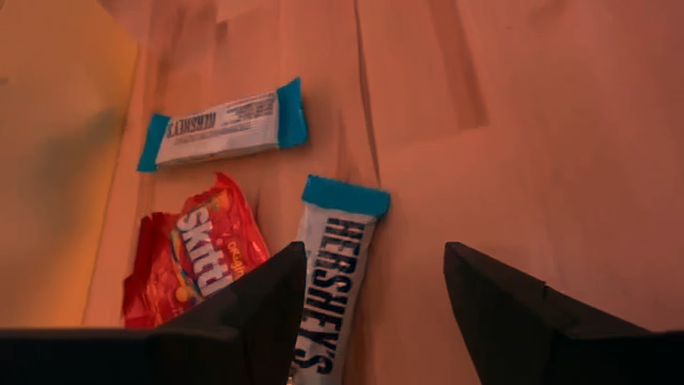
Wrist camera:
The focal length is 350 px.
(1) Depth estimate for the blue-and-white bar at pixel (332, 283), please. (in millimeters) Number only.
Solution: 115
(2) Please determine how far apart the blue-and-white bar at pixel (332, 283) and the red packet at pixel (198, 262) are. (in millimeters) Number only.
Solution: 62
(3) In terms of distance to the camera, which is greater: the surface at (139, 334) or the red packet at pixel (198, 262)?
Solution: red packet at pixel (198, 262)
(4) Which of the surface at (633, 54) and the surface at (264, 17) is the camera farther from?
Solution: surface at (264, 17)
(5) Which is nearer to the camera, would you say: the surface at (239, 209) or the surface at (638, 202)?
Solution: surface at (638, 202)
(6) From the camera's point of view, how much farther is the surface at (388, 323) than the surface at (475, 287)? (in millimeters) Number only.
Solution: 31
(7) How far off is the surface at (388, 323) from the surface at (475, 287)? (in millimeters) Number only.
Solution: 41
